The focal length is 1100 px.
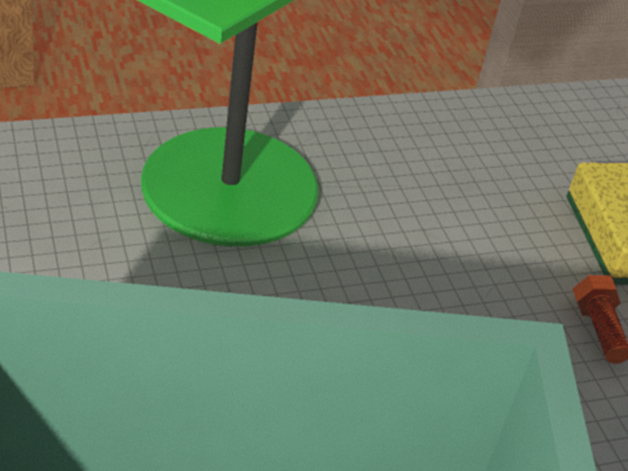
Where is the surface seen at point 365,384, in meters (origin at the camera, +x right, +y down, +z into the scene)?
(0.021, 0.062, 0.457)

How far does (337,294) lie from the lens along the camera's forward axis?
689mm

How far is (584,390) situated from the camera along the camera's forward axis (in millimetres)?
657

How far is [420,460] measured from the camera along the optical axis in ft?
1.61

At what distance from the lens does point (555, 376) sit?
42.9cm

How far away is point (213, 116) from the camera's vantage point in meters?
0.81

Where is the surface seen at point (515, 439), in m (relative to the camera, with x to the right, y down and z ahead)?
(0.083, 0.084, 0.456)

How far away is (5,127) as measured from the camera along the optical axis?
767 millimetres

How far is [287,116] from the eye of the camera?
0.82 metres

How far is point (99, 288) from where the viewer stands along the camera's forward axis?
43.2 centimetres

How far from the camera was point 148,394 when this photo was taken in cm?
46.1
